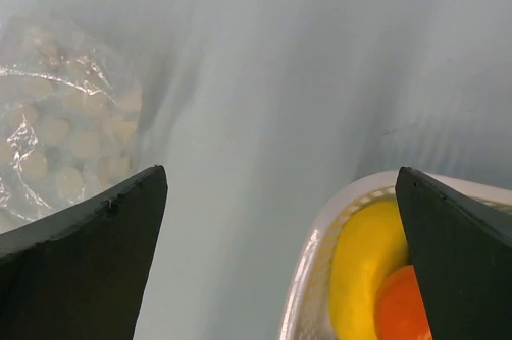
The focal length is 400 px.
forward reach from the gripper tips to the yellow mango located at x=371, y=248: 0.04 metres
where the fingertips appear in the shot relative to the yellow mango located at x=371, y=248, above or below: above
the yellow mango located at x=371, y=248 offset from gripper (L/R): 0.07 metres right
